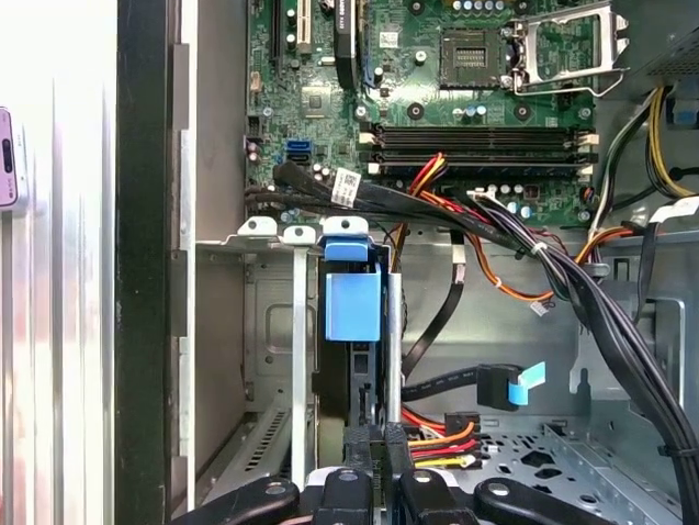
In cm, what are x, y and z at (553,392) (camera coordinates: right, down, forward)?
(15.1, 9.7, 32.1)

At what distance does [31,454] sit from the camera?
0.333 meters

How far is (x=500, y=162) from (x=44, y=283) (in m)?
0.351

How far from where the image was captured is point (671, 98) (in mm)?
310

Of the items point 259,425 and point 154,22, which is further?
point 259,425

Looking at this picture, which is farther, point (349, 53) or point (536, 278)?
point (536, 278)

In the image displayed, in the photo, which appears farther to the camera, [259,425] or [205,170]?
[259,425]

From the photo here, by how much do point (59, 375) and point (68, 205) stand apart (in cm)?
13.1

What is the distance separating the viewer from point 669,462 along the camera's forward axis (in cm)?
23.3

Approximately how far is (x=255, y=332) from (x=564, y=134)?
25.8cm

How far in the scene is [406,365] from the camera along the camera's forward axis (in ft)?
0.889

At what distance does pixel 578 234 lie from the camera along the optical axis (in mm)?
306

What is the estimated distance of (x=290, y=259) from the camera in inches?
12.51

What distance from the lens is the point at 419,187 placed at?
0.806ft

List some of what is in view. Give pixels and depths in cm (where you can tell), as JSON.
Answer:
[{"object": "green motherboard", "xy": [438, 65], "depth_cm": 30.8}, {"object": "pale blue tag", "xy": [515, 383]}, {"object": "bright blue carrier", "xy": [352, 305], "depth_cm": 16.8}]

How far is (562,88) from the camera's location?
29.9 centimetres

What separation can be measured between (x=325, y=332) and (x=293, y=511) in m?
0.077

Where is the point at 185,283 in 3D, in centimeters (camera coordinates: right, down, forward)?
(-6.0, 0.8, 15.9)
